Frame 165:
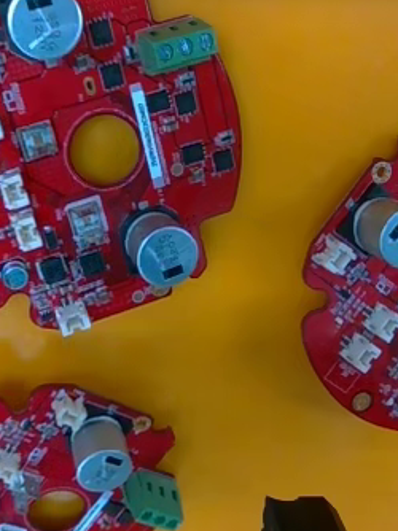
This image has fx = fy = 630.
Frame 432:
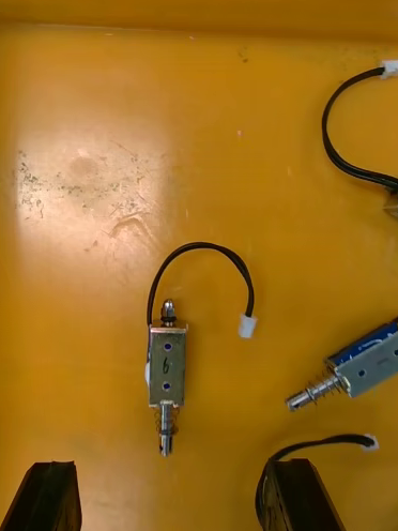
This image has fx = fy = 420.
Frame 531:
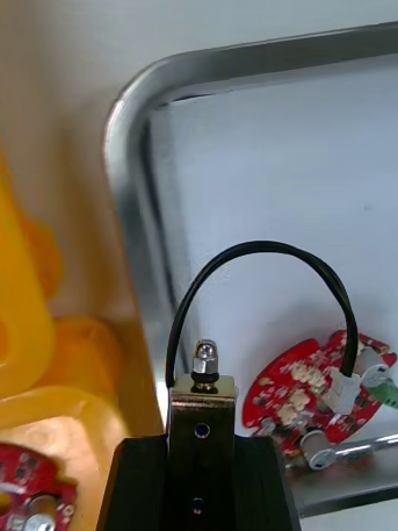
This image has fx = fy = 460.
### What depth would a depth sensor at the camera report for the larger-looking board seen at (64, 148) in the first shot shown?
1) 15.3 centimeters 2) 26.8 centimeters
1) 15.3 centimeters

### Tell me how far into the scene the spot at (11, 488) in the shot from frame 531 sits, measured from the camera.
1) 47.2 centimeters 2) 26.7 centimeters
2) 26.7 centimeters

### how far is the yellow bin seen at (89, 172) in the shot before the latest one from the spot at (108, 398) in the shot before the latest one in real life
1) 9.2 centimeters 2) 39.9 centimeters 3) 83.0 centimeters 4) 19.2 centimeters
1) 9.2 centimeters

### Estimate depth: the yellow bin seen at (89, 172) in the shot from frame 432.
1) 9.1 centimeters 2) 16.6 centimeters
2) 16.6 centimeters

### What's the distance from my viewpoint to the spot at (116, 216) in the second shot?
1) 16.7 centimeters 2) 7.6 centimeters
1) 16.7 centimeters

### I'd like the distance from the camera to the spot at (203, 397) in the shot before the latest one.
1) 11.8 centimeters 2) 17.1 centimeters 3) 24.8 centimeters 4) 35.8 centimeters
2) 17.1 centimeters

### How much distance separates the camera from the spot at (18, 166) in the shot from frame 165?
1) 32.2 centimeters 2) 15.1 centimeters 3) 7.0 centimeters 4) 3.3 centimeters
2) 15.1 centimeters

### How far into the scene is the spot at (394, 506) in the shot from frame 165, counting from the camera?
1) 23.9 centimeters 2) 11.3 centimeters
1) 23.9 centimeters

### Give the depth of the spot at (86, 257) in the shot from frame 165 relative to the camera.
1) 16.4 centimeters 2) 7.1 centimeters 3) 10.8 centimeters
1) 16.4 centimeters

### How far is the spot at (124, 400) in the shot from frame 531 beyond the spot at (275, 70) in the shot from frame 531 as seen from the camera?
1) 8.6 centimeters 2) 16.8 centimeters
1) 8.6 centimeters

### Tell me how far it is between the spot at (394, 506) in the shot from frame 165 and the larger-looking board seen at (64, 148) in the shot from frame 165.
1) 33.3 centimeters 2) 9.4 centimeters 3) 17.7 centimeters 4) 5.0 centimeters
3) 17.7 centimeters

